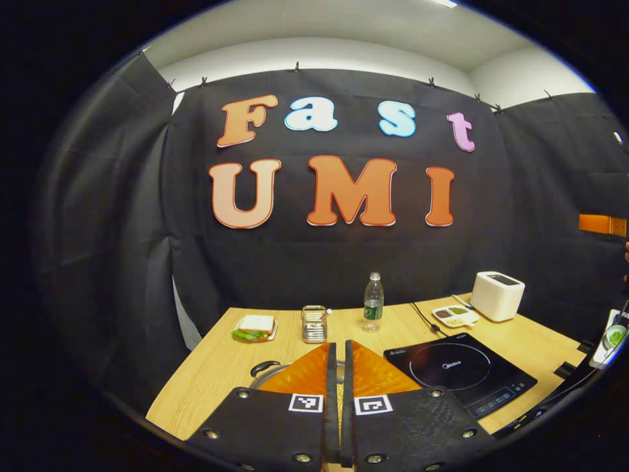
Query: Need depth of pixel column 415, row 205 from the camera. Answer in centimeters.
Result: 80.2cm.
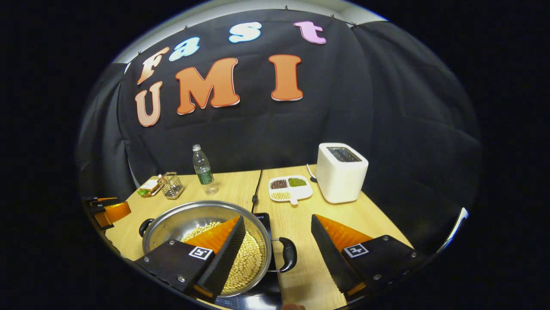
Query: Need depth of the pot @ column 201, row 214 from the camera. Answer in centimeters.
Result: 28.6cm.
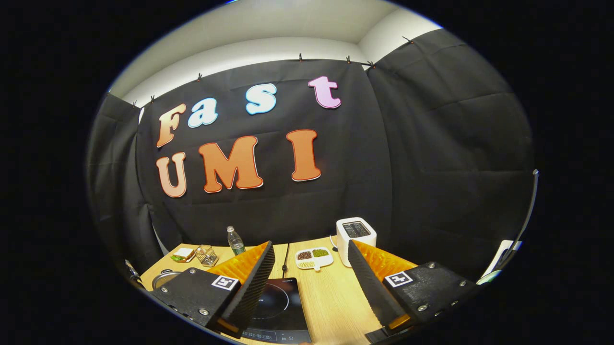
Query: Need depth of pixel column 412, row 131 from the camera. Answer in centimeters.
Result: 67.7cm.
